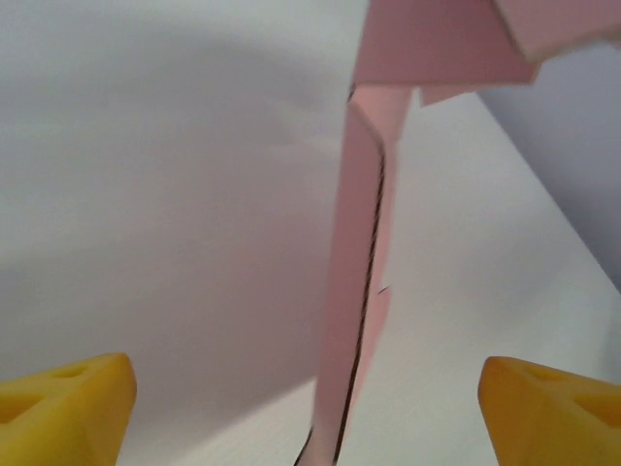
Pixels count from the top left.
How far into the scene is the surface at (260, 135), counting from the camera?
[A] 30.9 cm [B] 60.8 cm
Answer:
A
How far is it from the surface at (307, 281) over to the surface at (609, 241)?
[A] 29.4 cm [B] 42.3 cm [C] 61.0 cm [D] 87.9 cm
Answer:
C
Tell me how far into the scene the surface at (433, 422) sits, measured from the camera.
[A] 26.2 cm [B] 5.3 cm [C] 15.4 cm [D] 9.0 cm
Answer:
A
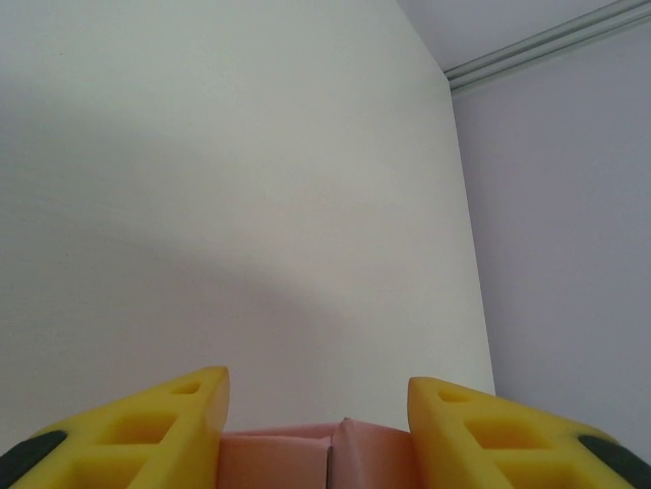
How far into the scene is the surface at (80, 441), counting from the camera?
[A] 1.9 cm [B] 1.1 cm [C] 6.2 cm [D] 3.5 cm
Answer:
C
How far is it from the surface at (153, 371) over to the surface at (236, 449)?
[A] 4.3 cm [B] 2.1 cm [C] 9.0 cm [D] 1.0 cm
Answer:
C
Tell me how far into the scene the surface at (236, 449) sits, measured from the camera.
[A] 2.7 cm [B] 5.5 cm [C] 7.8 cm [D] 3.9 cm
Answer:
C
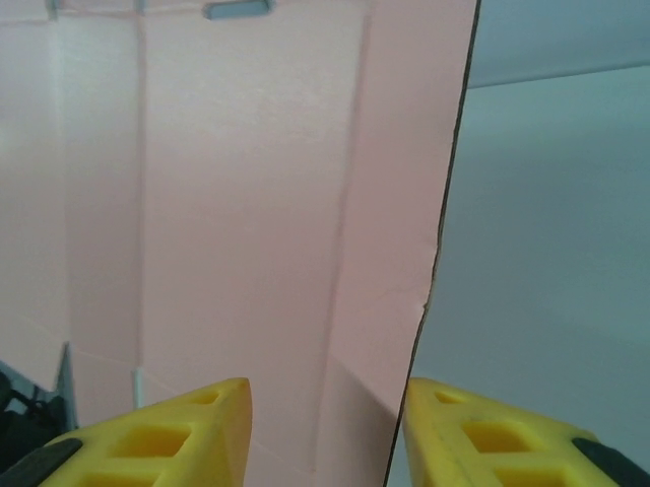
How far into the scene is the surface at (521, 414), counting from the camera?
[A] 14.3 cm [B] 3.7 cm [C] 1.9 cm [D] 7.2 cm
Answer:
D
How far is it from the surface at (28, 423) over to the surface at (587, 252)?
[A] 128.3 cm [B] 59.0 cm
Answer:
B
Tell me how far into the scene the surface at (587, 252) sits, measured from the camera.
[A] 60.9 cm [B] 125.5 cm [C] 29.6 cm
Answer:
C
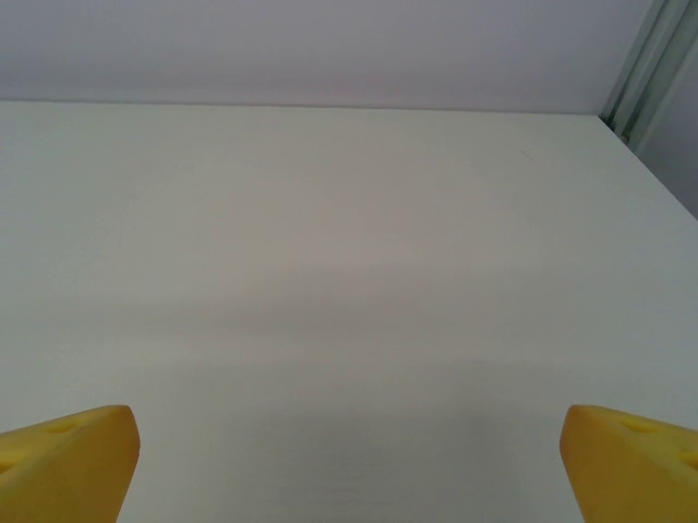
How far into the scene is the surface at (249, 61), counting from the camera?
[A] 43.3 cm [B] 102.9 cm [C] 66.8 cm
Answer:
A
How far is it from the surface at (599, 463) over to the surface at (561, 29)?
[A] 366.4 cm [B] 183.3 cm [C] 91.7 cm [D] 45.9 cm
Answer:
D
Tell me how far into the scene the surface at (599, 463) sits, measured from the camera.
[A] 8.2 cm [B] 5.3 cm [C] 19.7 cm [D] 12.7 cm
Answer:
A
